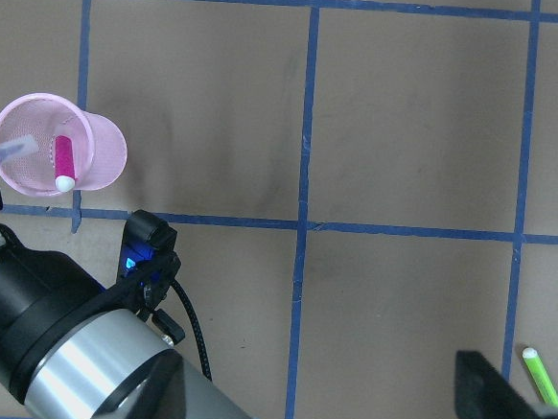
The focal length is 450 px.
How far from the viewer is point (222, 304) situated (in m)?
0.49

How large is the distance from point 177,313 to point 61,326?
26.1 centimetres

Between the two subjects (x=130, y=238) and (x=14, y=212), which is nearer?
(x=130, y=238)

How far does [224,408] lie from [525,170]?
41.4cm

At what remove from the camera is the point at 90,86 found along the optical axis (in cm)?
48.1

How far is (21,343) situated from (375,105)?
1.273ft

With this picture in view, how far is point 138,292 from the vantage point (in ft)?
1.00

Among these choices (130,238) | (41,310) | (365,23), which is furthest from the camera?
(365,23)

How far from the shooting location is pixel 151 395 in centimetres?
12.1

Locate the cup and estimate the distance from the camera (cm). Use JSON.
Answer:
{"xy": [99, 154], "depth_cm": 40.4}

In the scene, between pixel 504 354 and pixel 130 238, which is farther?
pixel 504 354

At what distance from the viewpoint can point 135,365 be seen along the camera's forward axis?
0.23 meters

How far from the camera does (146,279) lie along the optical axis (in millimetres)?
310

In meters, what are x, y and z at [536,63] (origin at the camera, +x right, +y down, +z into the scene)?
(0.279, -0.158, 0.477)

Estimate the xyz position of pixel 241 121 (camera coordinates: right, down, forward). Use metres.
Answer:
(-0.041, -0.096, 0.482)

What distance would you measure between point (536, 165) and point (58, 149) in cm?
49.3

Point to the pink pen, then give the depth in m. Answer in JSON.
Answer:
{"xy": [63, 160], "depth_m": 0.398}

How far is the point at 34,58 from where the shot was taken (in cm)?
47.9

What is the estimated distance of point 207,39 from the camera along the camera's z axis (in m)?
0.48
